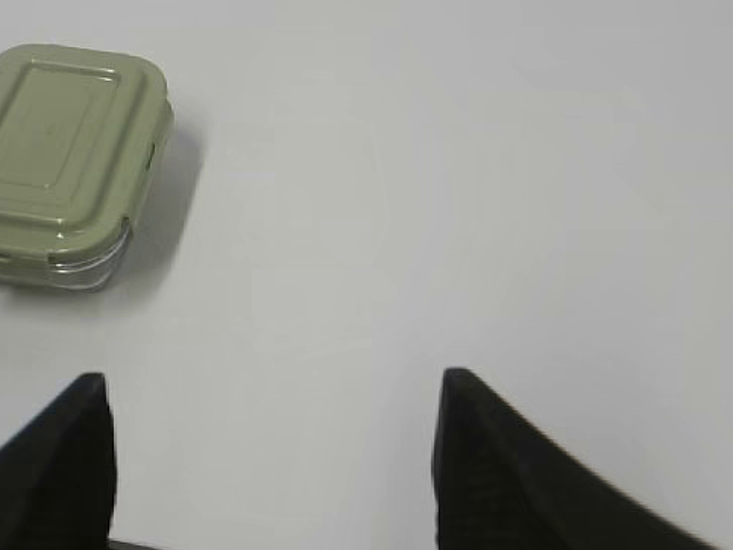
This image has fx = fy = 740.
1. What's the sideways correction so the jaws line up with the lunch box near <44, 160>?
10.7 cm to the left
2. How far ahead of the fingertips, along the approach axis, is the lunch box near <44, 160>?
about 26.3 cm
